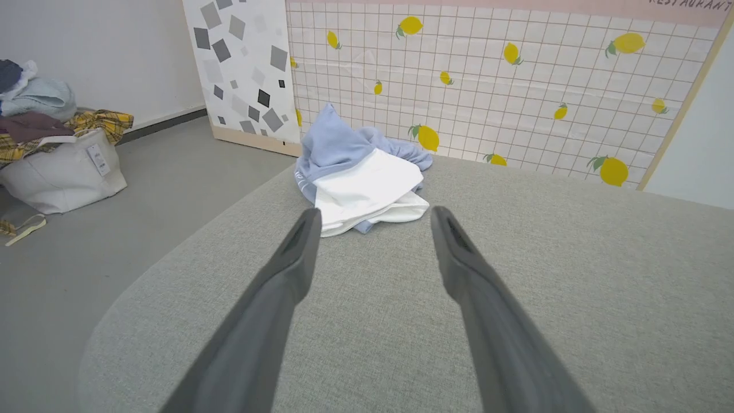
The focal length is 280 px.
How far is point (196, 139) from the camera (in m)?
1.516
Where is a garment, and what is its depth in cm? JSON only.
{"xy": [358, 167], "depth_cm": 32.5}
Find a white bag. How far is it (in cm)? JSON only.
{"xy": [54, 179], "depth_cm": 88.3}
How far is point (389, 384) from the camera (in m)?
0.198
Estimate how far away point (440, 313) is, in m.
0.239
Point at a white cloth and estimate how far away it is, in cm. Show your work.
Position in the image: (365, 193)
Opposite edges: (315, 199), (422, 179)
Size in the image = sqrt((422 - 315)^2 + (199 - 179)^2) = 109 px
Actual size: about 13.1 cm
Distance = focal length * actual size / size in the image = 280 * 13.1 / 109 = 33.7 cm
